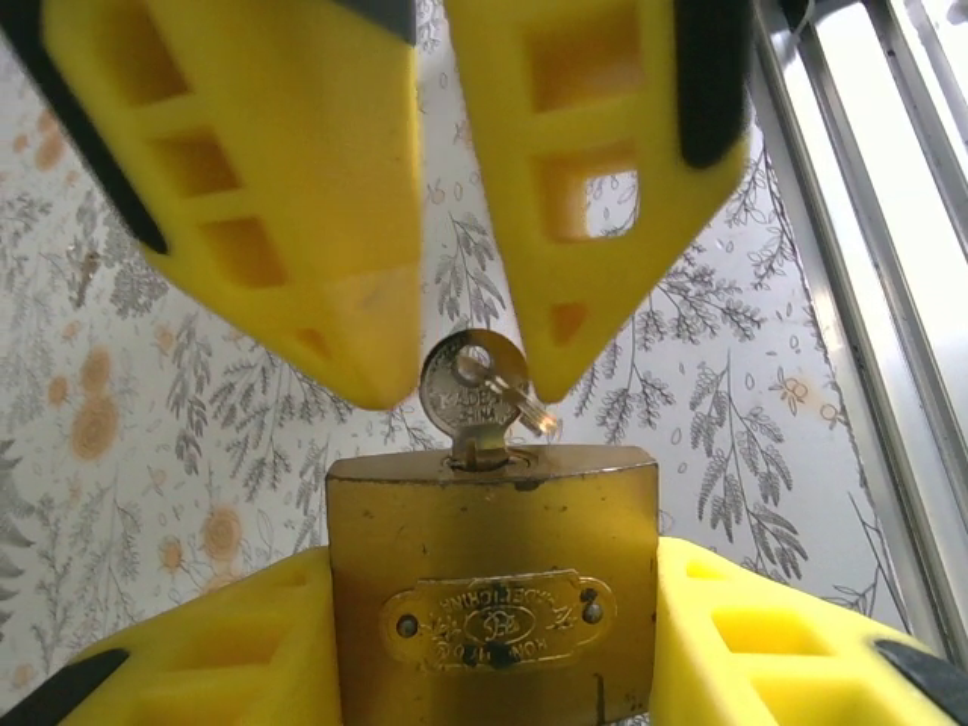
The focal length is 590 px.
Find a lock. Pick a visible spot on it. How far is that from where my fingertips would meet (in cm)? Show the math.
Where the fingertips would meet: pixel (500, 579), depth ≈ 9.4 cm
Lock: pixel (492, 566), depth ≈ 7.8 cm
Ahead = object depth − fingertip depth = 7.8 − 9.4 = -1.6 cm
Right of the fingertips ≈ -0.1 cm
Down from the fingertips ≈ -0.8 cm
Straight-line distance = √(ahead² + right² + down²) = √((-1.6)² + (-0.1)² + (-0.8)²) = 1.8 cm
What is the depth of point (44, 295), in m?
0.456
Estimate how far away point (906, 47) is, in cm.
25.1
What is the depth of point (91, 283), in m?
0.436
